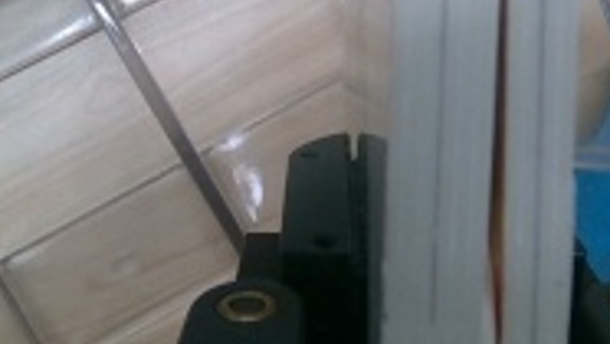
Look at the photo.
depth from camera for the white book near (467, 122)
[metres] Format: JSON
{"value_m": 0.062}

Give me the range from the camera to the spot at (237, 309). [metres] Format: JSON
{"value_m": 0.078}

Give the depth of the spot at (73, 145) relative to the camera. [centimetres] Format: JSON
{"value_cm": 25.5}

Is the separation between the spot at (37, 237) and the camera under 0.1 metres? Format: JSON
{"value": false}

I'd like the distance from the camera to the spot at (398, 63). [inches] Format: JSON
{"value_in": 2.4}

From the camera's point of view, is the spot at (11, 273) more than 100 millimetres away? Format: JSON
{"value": true}

